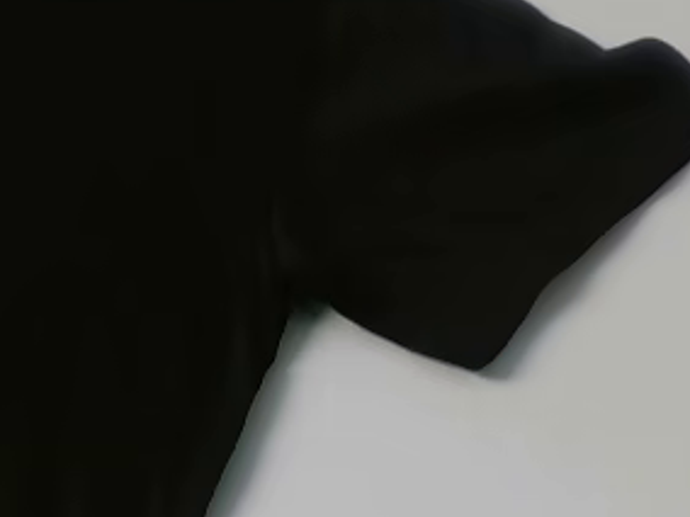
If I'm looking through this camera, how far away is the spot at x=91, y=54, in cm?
54.7 centimetres.
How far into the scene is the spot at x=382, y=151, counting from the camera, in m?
0.517 metres.
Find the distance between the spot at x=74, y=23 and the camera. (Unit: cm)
55.7 centimetres.
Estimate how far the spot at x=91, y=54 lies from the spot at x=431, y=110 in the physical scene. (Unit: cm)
12.6 centimetres.
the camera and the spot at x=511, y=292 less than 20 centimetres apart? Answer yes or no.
No.
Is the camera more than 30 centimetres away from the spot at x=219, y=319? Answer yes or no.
Yes.
